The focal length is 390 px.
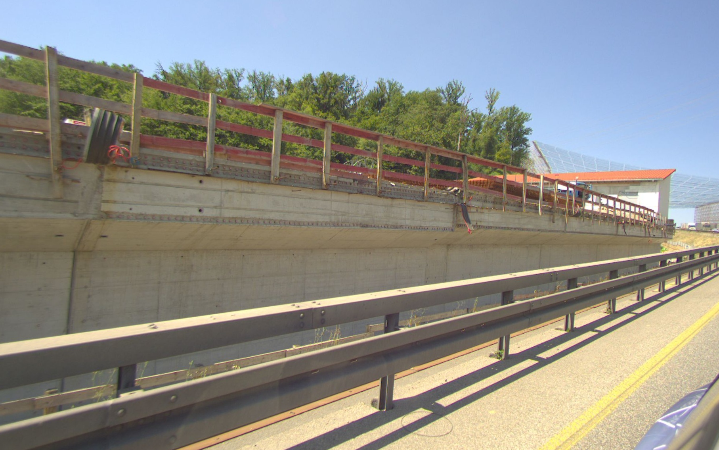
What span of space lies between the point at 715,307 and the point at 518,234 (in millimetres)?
9302

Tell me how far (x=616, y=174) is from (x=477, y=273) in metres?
38.0

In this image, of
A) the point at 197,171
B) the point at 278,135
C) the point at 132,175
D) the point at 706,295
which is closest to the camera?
the point at 132,175

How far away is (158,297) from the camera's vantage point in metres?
7.67

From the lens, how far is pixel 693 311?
7301 mm

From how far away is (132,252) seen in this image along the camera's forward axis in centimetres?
735

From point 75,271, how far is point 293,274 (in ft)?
14.8

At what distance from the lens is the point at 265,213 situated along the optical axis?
26.6ft

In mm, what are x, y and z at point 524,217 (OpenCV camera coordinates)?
(6830, -291, 16367)

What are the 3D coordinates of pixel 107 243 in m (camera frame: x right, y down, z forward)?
(-4.48, 0.32, 6.93)

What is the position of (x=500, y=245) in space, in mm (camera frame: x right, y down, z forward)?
(6136, 876, 17287)

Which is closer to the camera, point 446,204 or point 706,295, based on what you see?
point 706,295

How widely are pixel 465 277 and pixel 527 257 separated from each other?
539 centimetres

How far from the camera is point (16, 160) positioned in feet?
17.8

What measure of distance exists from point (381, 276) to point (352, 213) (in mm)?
3011

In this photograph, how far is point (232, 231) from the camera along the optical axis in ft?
26.2

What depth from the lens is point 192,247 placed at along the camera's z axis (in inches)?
317

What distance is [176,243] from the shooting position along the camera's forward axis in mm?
7693

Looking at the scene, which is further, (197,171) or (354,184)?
(354,184)

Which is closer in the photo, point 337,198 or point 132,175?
point 132,175

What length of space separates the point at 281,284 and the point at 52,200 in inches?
196

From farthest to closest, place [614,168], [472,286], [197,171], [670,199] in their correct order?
[614,168]
[670,199]
[472,286]
[197,171]

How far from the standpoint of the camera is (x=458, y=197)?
12903 mm
